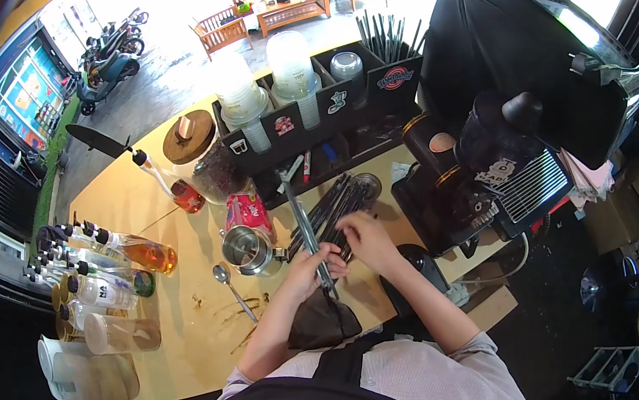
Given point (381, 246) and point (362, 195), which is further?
point (362, 195)

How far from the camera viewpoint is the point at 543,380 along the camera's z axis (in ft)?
2.849

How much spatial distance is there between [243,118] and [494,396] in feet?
1.740

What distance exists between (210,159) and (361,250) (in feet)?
1.329

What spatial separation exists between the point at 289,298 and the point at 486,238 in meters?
0.433

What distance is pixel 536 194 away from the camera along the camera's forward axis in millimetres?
433

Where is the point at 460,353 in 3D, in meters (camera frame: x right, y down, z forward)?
(0.229, 0.259, 0.336)

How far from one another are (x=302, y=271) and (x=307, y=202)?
20.5cm

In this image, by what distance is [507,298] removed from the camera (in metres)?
0.981

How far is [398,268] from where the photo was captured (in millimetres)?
401

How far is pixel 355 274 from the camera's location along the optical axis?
1.726 feet

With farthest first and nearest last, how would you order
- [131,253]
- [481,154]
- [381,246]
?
[131,253]
[381,246]
[481,154]

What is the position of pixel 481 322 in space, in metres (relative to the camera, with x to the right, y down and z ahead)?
(0.790, 0.612, 1.012)

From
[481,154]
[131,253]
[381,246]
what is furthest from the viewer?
[131,253]

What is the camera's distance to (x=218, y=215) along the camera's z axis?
0.633 metres

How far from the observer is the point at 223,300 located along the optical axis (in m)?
0.542

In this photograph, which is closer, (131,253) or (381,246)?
(381,246)

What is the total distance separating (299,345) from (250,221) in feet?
0.900

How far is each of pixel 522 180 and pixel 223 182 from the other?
67.4 centimetres

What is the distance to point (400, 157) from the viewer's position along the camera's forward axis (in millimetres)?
610

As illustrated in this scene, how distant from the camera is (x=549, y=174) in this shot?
0.446 meters

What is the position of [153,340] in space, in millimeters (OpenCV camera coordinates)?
(-445, 342, 499)
